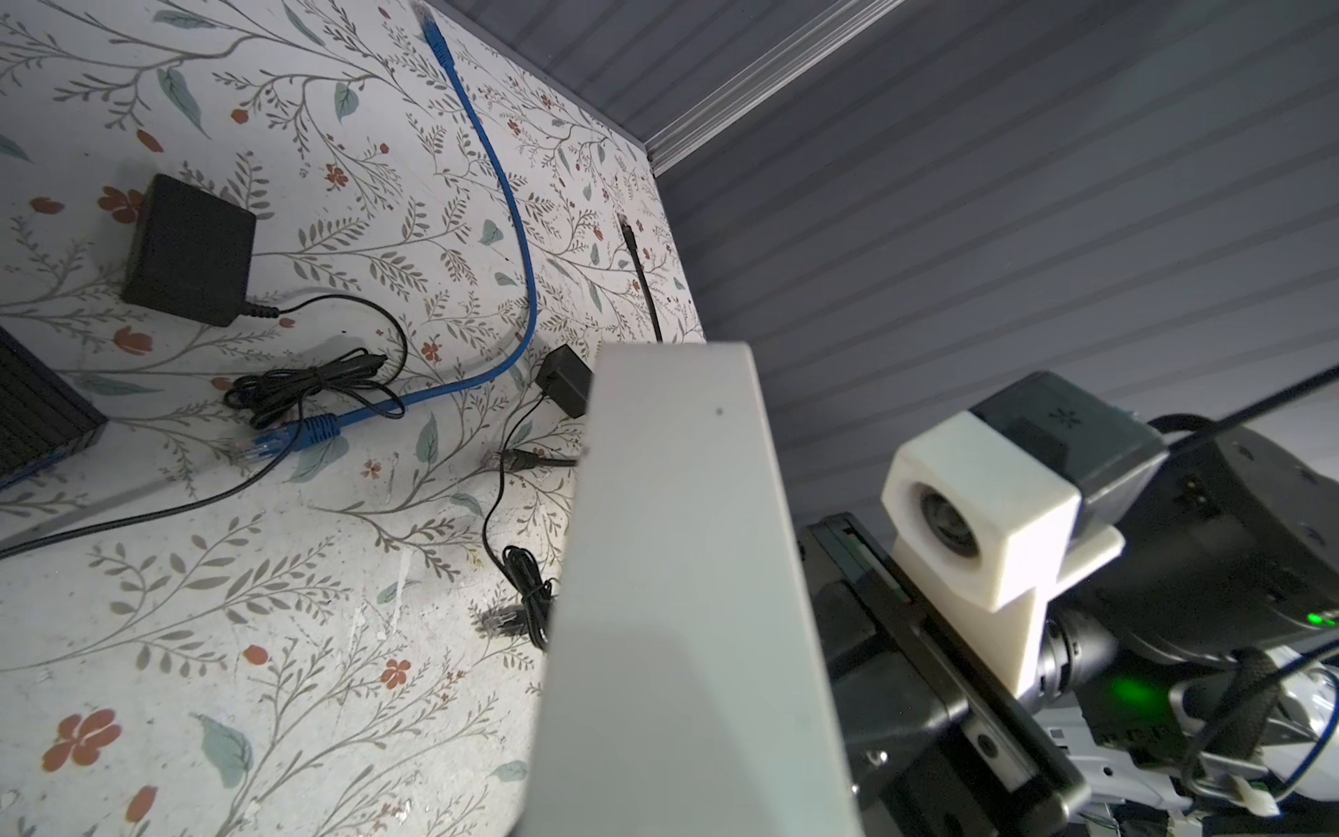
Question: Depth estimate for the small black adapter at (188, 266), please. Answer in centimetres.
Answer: 20.0 centimetres.

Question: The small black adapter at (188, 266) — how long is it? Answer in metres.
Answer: 0.054 metres.

